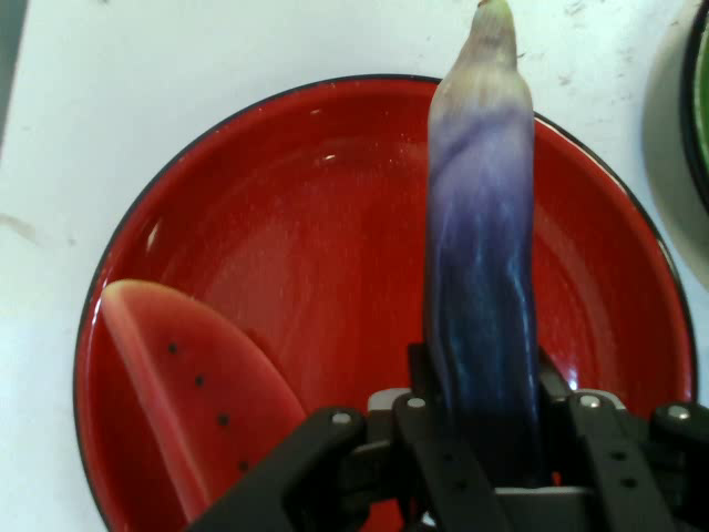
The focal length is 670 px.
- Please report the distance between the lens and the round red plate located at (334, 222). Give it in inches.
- 12.2 inches
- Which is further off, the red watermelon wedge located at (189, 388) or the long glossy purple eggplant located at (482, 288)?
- the red watermelon wedge
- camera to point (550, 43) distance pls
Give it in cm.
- 32.0 centimeters
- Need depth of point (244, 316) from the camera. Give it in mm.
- 305 millimeters
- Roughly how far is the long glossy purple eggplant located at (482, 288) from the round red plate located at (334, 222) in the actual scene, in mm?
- 162 millimeters
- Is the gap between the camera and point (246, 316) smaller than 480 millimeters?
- yes
